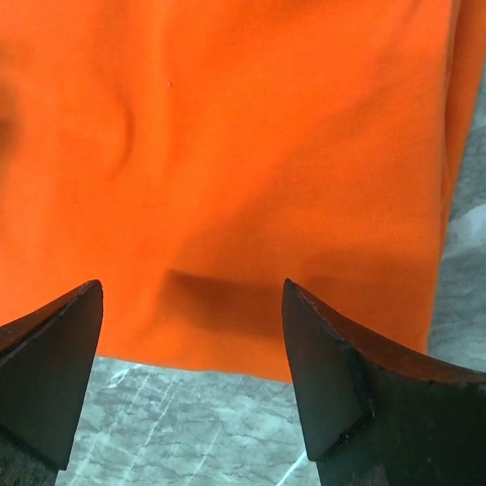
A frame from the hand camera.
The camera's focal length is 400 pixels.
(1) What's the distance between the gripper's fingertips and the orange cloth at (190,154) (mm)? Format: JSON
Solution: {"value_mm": 58}
